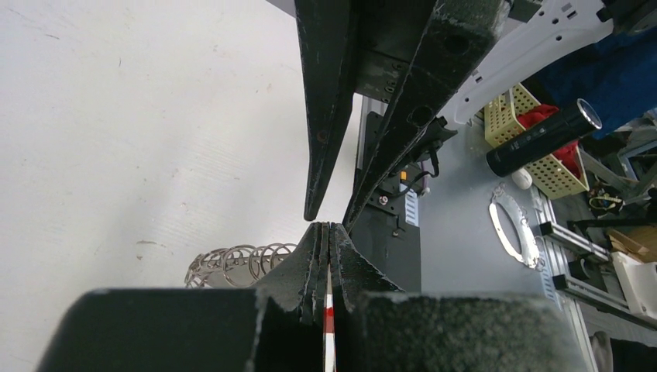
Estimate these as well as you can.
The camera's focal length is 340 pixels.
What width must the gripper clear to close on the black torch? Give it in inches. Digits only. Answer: 2.6
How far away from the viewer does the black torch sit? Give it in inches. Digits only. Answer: 25.3
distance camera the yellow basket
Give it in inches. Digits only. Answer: 32.6
